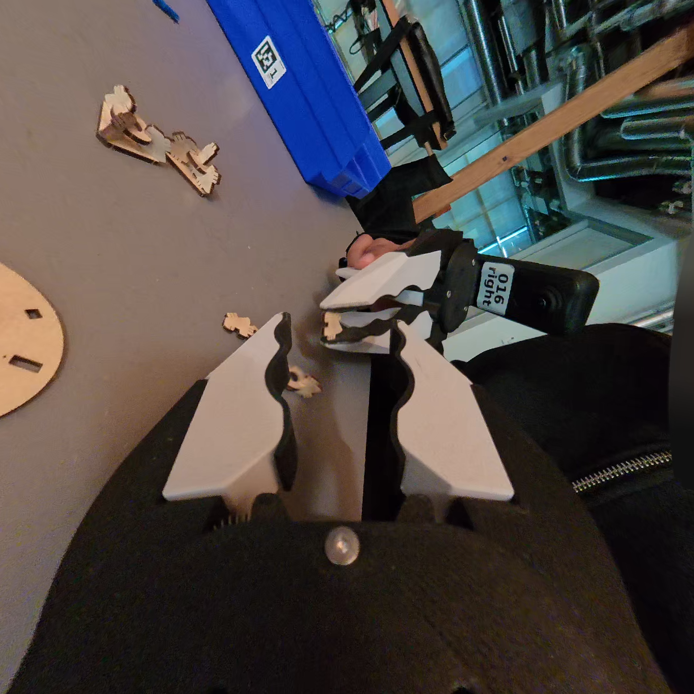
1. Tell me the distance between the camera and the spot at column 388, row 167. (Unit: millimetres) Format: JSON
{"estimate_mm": 525}
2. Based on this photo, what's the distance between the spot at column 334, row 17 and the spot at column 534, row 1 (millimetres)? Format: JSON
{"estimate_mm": 2905}
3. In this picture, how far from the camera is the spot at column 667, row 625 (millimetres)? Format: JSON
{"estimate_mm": 133}
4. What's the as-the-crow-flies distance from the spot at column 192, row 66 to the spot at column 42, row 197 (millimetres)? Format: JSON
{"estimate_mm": 233}
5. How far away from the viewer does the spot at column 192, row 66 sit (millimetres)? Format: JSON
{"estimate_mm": 246}
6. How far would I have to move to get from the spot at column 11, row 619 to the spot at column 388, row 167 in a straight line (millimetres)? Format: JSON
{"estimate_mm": 618}
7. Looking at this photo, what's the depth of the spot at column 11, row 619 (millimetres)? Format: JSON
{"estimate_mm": 63}
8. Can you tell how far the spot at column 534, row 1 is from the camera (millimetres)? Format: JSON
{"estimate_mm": 3485}
